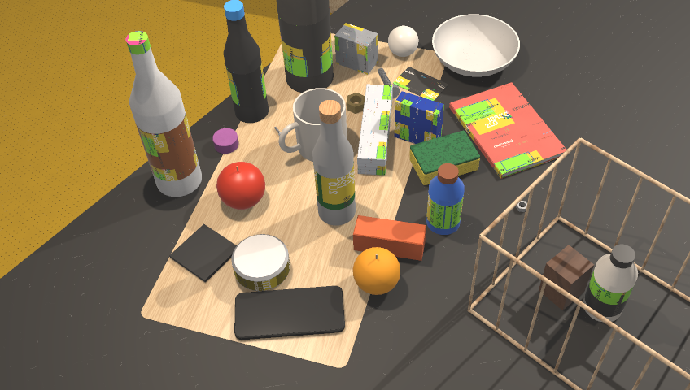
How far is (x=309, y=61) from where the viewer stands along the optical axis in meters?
1.404

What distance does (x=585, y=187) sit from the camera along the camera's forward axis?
130.4cm

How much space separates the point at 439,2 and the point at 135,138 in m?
1.127

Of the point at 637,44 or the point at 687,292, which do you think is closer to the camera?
the point at 687,292

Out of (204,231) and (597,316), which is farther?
(204,231)

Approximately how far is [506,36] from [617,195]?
38.9 centimetres

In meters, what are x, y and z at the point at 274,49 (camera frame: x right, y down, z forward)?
(-0.227, -0.470, 2.604)

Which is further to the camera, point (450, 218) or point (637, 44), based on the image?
point (637, 44)

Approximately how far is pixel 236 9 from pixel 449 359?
0.619 m

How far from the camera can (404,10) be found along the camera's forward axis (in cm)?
160.3

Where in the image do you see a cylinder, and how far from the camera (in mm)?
(225,140), 1368 mm

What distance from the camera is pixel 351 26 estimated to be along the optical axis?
4.829 feet

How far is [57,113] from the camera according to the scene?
96.54 inches

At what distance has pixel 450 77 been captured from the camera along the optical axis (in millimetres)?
1477

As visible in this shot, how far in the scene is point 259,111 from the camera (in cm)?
140.8

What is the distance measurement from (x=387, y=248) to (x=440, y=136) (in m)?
0.234

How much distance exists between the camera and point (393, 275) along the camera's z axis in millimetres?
1153

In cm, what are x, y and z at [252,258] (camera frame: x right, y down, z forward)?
(-13.6, 9.4, 119.5)
